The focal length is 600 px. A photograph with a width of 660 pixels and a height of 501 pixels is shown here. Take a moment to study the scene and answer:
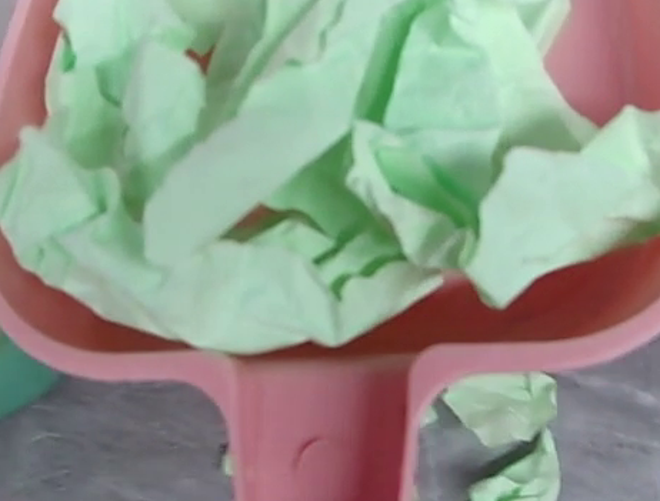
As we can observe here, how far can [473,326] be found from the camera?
0.106 m

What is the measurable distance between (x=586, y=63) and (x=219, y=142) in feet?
0.271

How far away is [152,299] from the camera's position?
76mm

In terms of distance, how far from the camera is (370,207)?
0.081m

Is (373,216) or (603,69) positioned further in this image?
(603,69)

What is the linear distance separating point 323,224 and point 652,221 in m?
0.049

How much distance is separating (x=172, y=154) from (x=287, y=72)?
0.80 inches

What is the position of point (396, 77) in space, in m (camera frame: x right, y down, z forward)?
(0.010, -0.025, 0.086)

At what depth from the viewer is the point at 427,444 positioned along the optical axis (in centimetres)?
33.3

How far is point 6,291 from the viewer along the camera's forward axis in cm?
8.3

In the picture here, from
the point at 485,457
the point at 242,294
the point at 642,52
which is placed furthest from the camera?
the point at 485,457

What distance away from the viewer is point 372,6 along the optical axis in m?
0.081

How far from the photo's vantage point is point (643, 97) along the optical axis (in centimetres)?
10.3

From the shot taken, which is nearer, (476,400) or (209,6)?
(209,6)

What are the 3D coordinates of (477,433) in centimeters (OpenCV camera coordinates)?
(8.7, 10.7, 33.5)

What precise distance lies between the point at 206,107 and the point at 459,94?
0.124ft

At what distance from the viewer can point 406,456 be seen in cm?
6.9

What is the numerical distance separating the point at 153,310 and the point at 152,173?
19mm

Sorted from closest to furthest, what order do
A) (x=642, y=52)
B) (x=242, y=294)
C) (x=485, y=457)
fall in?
(x=242, y=294), (x=642, y=52), (x=485, y=457)

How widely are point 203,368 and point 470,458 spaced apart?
29.3 centimetres

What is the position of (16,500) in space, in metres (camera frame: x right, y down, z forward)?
(-0.201, 0.158, 0.318)

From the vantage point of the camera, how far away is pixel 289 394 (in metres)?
0.071
